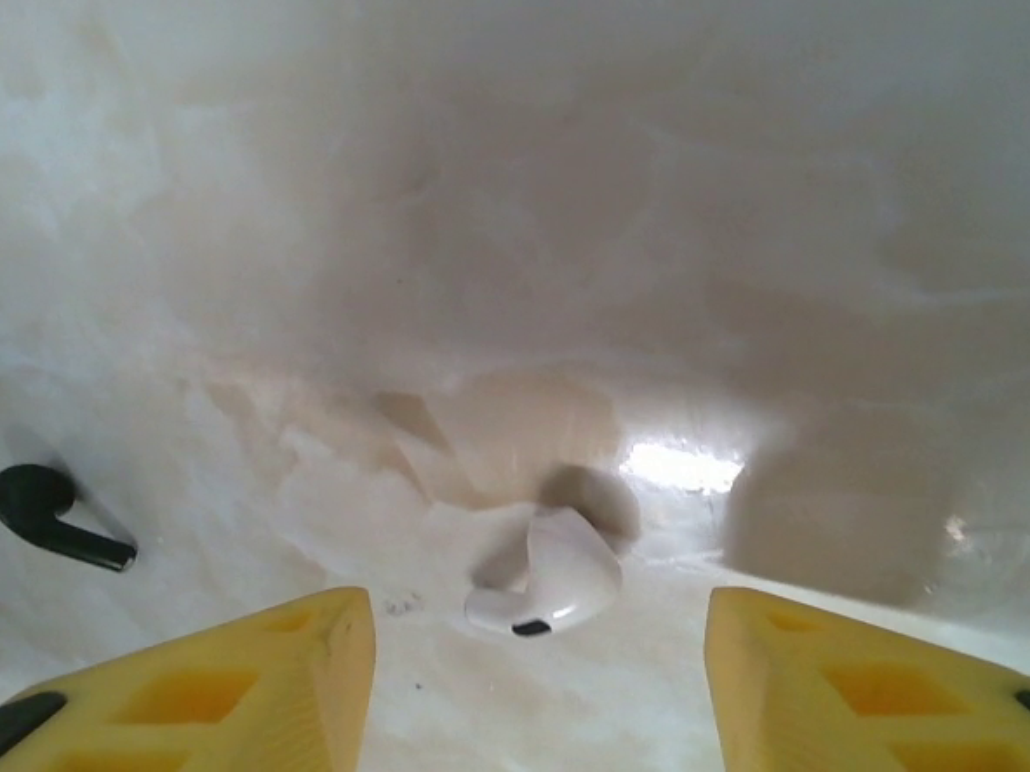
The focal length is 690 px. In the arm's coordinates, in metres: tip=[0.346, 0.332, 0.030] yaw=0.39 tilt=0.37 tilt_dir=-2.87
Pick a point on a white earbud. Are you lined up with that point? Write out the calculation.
White earbud: at (545, 572)
Going straight down, the gripper lands at: (556, 589)
Offset right in the image ≈ -0.002 m
Offset up in the image ≈ 0.001 m
Image right, in the arm's axes = (cos(yaw), sin(yaw)) = (cos(0.39), sin(0.39)) = (0.925, 0.380)
Image up, in the arm's axes = (-sin(yaw), cos(yaw)) = (-0.380, 0.925)
Move = offset right × image right + offset up × image up = -0.002 × (0.925, 0.380) + 0.001 × (-0.380, 0.925) = (-0.002, 0.000) m
Target = tip + move = (0.346, 0.332) + (-0.002, 0.000) = (0.344, 0.332) m
Length of the move = √((-0.002)² + 0.000²) = 0.002 m
Lined up (within 0.02 m)? 0.002 < 0.02, so yes
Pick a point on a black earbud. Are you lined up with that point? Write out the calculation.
Black earbud: at (49, 517)
Going straight down, the gripper lands at: (556, 589)
Offset right in the image ≈ -0.115 m
Offset up in the image ≈ -0.019 m (measured in the arm's xy plane; from this camera angle, the point appears above the landing spot)
Image right, in the arm's axes = (cos(yaw), sin(yaw)) = (cos(0.39), sin(0.39)) = (0.925, 0.380)
Image up, in the arm's axes = (-sin(yaw), cos(yaw)) = (-0.380, 0.925)
Move = offset right × image right + offset up × image up = -0.115 × (0.925, 0.380) + (-0.019) × (-0.380, 0.925) = (-0.099, -0.061) m
Target = tip + move = (0.346, 0.332) + (-0.099, -0.061) = (0.247, 0.271) m
Length of the move = √((-0.099)² + (-0.061)²) = 0.116 m
Lined up (within 0.02 m)? 0.116 ≥ 0.02, so no
